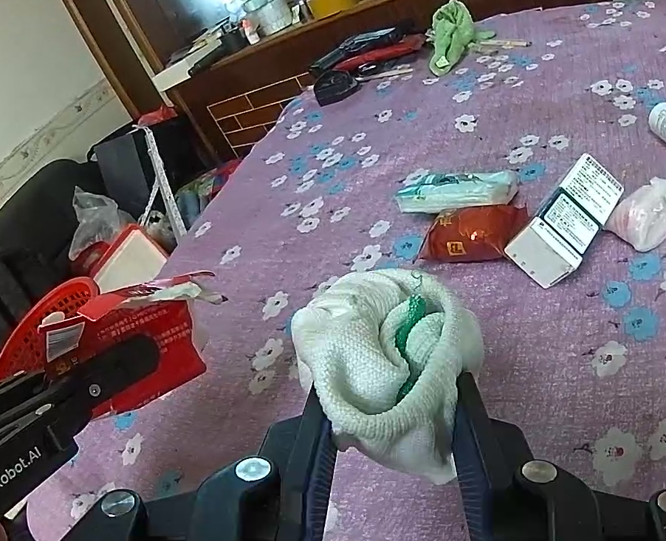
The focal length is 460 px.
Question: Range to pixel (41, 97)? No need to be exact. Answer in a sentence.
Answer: The depth is 137 centimetres.

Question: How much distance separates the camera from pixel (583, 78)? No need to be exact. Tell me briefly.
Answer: About 40 centimetres.

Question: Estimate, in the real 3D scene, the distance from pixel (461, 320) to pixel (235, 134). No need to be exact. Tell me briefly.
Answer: Around 133 centimetres.

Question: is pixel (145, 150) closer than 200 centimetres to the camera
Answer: yes

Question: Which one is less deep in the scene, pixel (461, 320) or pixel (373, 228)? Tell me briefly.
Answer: Pixel (461, 320), I think.

